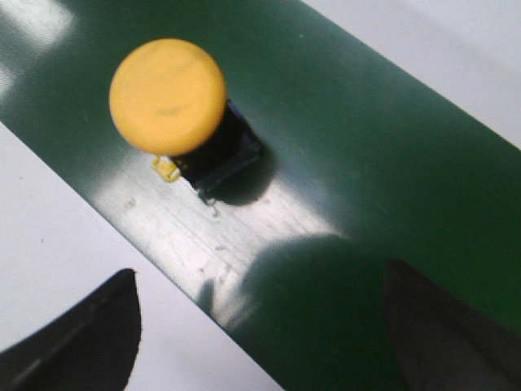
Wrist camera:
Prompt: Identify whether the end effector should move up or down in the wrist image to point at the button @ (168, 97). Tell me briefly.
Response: Up from the camera's view.

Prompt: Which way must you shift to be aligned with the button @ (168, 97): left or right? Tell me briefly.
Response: For the button @ (168, 97), it's left.

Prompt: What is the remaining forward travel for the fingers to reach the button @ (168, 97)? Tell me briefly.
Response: Close to 17 millimeters.

